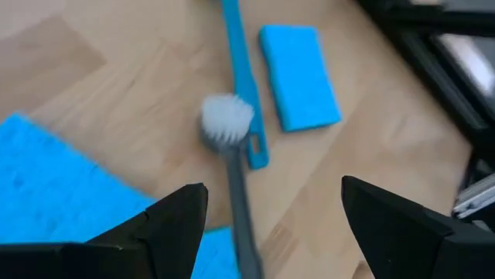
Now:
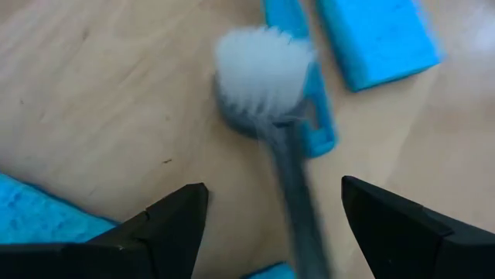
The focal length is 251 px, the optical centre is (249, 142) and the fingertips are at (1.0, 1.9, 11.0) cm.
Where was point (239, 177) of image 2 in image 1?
[207, 175]
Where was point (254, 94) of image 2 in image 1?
[219, 130]
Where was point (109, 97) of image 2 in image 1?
[139, 121]
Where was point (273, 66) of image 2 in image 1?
[231, 117]
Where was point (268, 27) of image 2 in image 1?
[233, 94]
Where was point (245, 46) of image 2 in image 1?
[218, 105]
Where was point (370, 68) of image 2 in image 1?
[294, 120]
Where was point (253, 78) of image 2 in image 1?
[219, 122]
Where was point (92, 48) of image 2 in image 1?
[135, 92]
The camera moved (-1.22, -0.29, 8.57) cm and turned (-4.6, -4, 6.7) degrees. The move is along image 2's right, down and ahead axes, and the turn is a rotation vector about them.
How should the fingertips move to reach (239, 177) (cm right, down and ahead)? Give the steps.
In image 1: (207, 175)
Lens distortion: small
Corrected for the turn = (207, 175) rotated by (4.6, 4, -6.7) degrees = (228, 158)
Parallax in y = 158 - 177 = -19 px
Pixels from centre = 158 - 142 = 16 px
Depth = (focal length * move down - pixels from centre * move ahead) / parallax = (251 * (-0.29) - 16 * 8.57) / (-19) = (-72.79 - 137.12) / (-19) = -209.91 / (-19) = 11.0 cm
Right of the camera = (x - centre x) * depth / focal length = (239 - 249) * 11.0 / 251 = -0.4 cm
Down from the camera = (y - centre y) * depth / focal length = (177 - 142) * 11.0 / 251 = 1.5 cm
Offset = (right, down, depth) - fingertips = (-0.4, 1.5, 11.0) - (1.0, 1.9, 11.0) = (-1.4, -0.4, 0.0) cm
Between the fingers? yes
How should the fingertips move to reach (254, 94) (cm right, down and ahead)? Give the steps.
In image 1: (219, 130)
Lens distortion: small
Corrected for the turn = (219, 130) rotated by (4.6, 4, -6.7) degrees = (234, 112)
Parallax in x = 234 - 254 = -20 px
Pixels from centre = 234 - 249 = -15 px
Depth = (focal length * move right - pixels from centre * move ahead) / parallax = (251 * (-1.22) - (-15) * 8.57) / (-20) = (-306.22 - (-128.55)) / (-20) = -177.67 / (-20) = 8.9 cm
Right of the camera = (x - centre x) * depth / focal length = (254 - 249) * 8.9 / 251 = 0.2 cm
Down from the camera = (y - centre y) * depth / focal length = (94 - 142) * 8.9 / 251 = -1.7 cm
Offset = (right, down, depth) - fingertips = (0.2, -1.7, 8.9) - (1.0, 1.9, 11.0) = (-0.8, -3.6, -2.1) cm
Between the fingers? no
